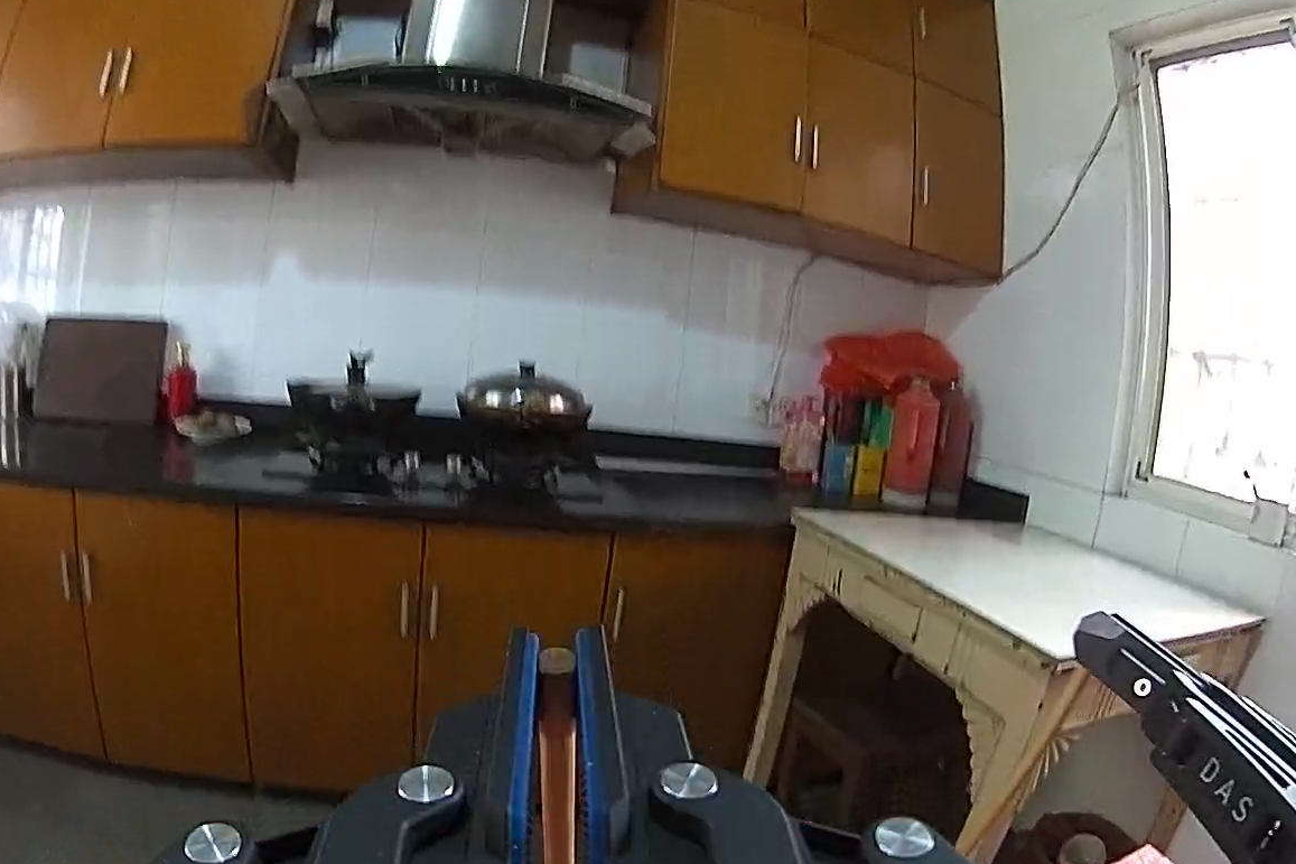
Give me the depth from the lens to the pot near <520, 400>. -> 59.2 in
